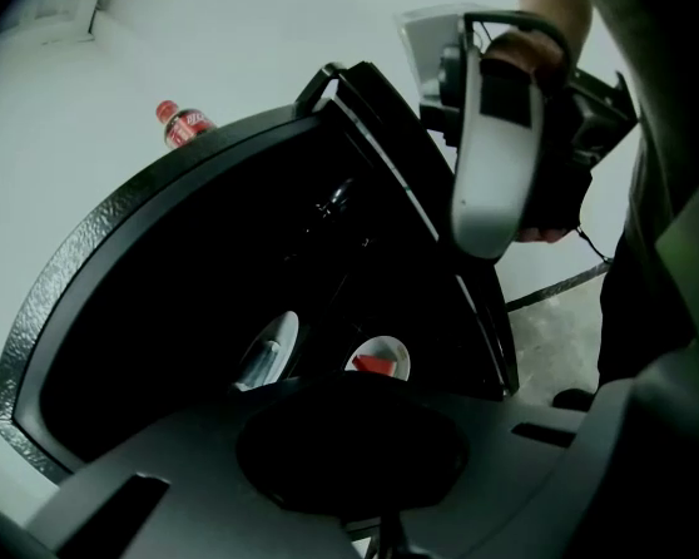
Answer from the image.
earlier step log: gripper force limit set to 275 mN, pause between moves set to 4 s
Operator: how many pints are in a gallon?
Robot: 8 pints
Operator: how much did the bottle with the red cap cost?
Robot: can't tell from the photo
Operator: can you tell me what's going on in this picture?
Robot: a wrist or gripper camera looks down at a dark surface with two pale round dishes, one holding something red, while a person holds a grey and black device nearby and a red-labelled bottle stands at the far side.
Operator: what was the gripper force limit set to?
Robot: 275 mN
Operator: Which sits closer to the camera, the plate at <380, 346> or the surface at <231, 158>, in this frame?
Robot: The surface at <231, 158>, it seems.
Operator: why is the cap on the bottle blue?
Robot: it isn't blue, the bottle's cap is red.
